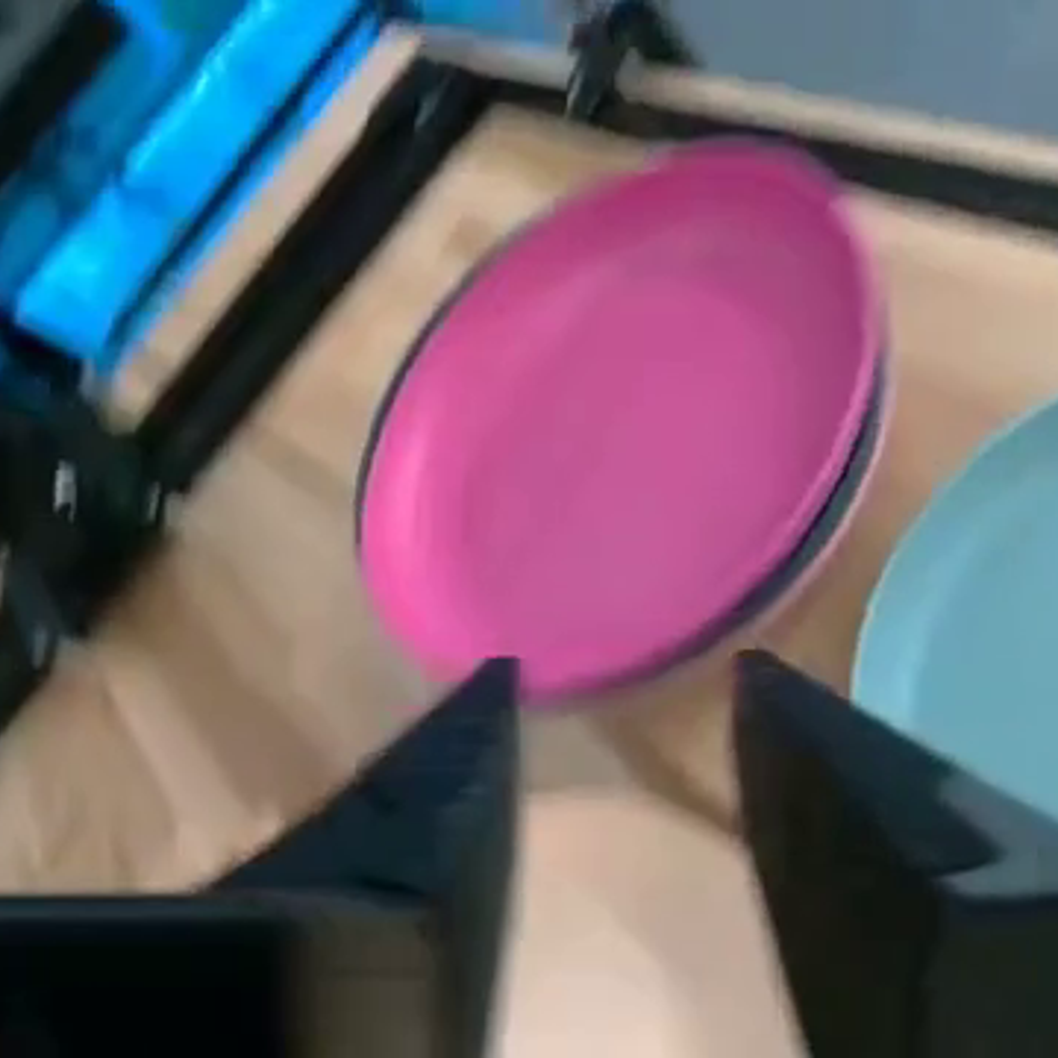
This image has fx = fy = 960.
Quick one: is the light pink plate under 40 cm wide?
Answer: Yes.
